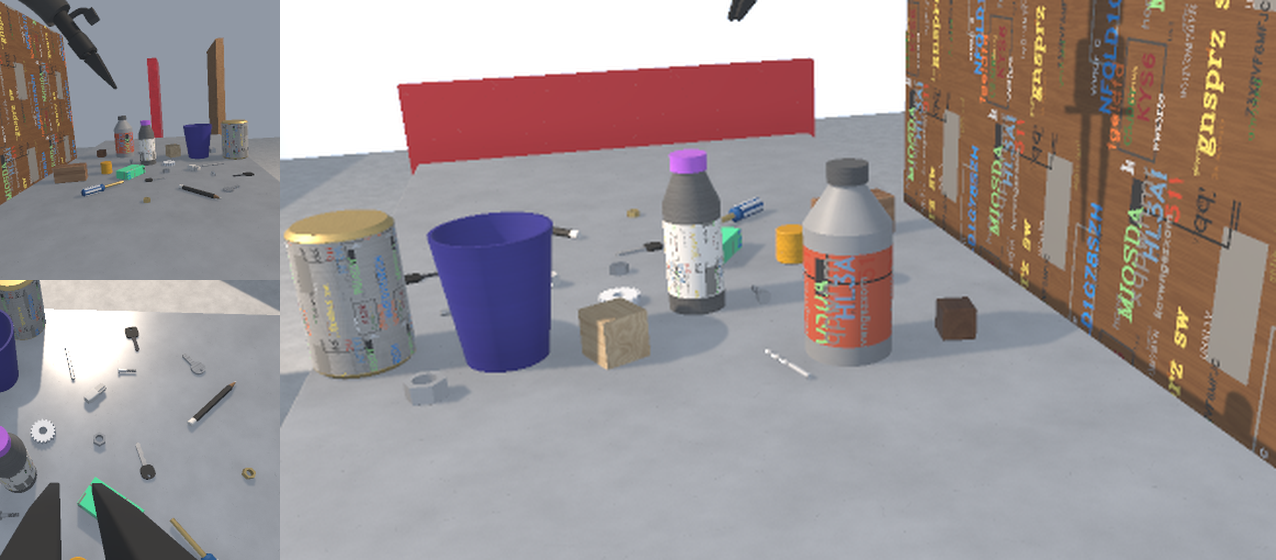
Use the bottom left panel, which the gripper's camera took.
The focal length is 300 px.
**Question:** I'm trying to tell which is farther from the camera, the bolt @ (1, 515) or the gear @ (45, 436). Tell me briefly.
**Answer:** The gear, it's more distant.

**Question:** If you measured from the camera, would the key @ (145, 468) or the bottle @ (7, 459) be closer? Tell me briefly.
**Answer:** That would be the bottle.

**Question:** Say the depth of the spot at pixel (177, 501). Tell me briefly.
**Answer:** The camera is 40.1cm from the spot at pixel (177, 501).

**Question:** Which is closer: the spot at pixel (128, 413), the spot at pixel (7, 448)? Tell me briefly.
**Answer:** Should be the spot at pixel (7, 448).

